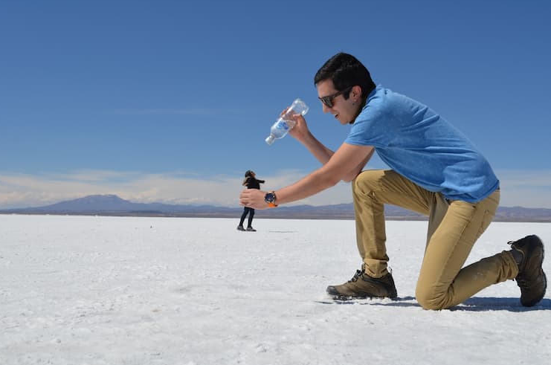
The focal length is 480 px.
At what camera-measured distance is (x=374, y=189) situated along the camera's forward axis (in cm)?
331

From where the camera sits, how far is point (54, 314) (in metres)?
2.74

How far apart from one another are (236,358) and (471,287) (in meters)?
1.68

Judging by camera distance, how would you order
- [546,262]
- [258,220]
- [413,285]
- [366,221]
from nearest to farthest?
[366,221]
[413,285]
[546,262]
[258,220]

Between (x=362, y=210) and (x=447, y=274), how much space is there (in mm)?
775

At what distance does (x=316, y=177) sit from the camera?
267 centimetres

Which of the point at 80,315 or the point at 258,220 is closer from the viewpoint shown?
the point at 80,315

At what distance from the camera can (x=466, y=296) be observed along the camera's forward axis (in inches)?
116

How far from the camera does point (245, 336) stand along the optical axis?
88.8 inches

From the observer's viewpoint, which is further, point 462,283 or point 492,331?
point 462,283

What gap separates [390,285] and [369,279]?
0.54 feet

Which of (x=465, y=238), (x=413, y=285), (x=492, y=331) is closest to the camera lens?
(x=492, y=331)

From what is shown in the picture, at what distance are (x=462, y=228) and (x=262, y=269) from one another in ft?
8.40

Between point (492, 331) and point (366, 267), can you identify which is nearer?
point (492, 331)

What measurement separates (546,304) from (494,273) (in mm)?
572

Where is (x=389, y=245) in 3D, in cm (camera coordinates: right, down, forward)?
(196, 108, 823)

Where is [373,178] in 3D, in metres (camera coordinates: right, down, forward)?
(0.68, -0.03, 3.32)

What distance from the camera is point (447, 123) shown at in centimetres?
293

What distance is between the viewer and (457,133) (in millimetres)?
2923

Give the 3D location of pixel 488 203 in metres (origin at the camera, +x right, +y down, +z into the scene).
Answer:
(1.29, 0.13, 2.91)

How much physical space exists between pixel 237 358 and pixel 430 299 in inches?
56.8

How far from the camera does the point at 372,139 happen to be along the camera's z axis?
2.71 metres

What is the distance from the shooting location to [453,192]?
286 centimetres
